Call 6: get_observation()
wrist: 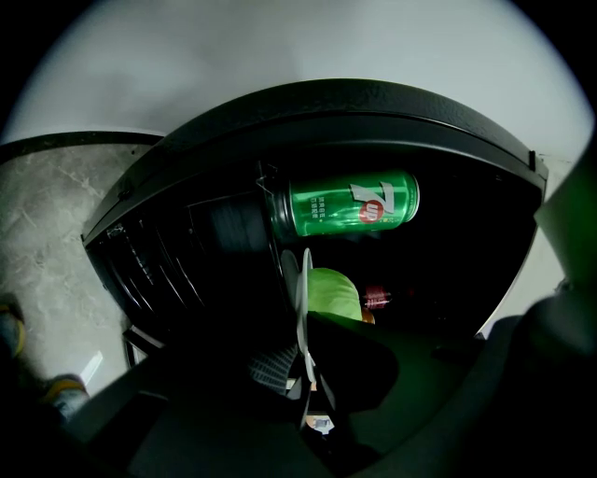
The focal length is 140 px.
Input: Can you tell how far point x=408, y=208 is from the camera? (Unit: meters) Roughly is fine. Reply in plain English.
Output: It's 0.10m away.
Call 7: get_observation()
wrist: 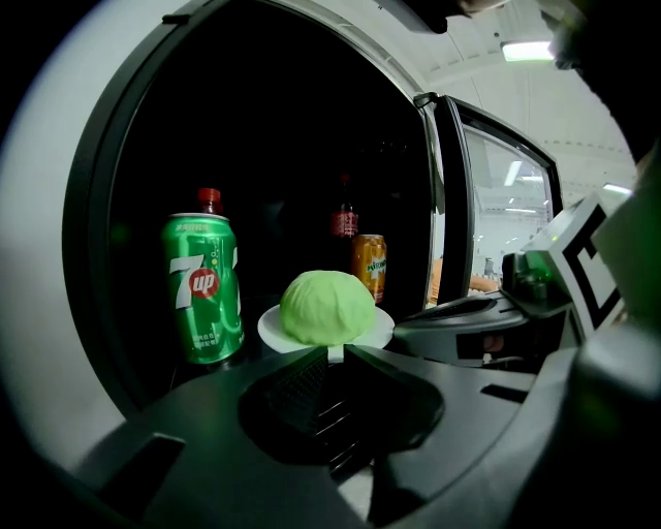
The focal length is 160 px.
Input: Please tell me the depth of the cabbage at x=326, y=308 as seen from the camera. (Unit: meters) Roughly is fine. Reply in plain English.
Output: The camera is 0.12m from the cabbage at x=326, y=308.
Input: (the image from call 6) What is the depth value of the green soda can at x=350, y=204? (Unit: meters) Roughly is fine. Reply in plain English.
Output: 0.10m.
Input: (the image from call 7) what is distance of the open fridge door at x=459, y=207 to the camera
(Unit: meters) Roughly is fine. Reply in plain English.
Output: It's about 0.18m away.
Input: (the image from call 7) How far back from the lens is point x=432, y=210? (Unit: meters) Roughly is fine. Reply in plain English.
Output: Estimated at 0.21m.
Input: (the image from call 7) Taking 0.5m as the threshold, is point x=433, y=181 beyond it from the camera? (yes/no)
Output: No
